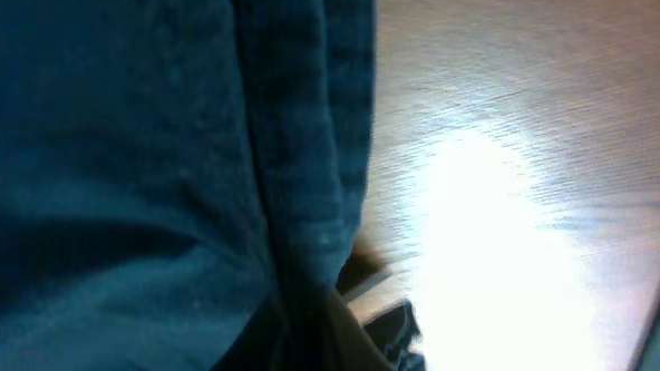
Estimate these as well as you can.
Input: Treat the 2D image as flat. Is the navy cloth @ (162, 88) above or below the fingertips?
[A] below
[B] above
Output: [B] above
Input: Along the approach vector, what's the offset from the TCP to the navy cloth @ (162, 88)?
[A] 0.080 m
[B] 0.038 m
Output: [A] 0.080 m
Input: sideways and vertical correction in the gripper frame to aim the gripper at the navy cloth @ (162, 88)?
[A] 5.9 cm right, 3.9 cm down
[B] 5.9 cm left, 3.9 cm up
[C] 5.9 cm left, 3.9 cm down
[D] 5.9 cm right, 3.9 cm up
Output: [B] 5.9 cm left, 3.9 cm up
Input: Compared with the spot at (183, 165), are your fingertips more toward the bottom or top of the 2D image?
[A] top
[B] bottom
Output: [B] bottom
